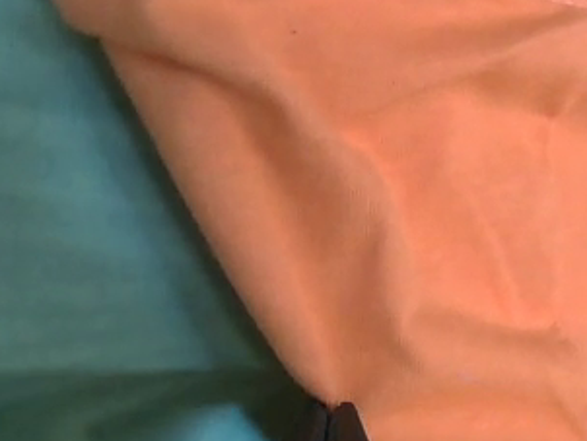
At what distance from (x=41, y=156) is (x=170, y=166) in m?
0.022

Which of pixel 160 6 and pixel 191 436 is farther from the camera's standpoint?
pixel 191 436

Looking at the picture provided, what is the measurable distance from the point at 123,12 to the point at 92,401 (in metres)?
0.071

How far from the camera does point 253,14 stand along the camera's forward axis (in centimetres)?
14.2

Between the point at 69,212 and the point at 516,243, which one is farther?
the point at 516,243

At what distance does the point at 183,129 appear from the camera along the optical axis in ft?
0.465

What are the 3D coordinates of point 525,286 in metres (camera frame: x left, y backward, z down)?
(-0.054, -0.173, 0.015)

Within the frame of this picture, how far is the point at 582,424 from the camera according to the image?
18.1 cm

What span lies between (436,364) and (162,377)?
0.186 feet

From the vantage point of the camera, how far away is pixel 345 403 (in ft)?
0.449

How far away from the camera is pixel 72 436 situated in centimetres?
14.6

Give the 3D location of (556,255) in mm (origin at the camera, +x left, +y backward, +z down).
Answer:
(-63, -179, 8)

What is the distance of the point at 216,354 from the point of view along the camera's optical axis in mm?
157

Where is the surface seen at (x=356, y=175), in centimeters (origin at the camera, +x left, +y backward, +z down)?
(-1.2, -14.8, -0.8)

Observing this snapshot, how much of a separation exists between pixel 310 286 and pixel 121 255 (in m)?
0.036

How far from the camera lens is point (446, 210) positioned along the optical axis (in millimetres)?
164

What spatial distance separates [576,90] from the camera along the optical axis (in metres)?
0.176

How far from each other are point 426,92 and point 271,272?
0.051 m

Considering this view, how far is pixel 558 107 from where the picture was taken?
17.7cm
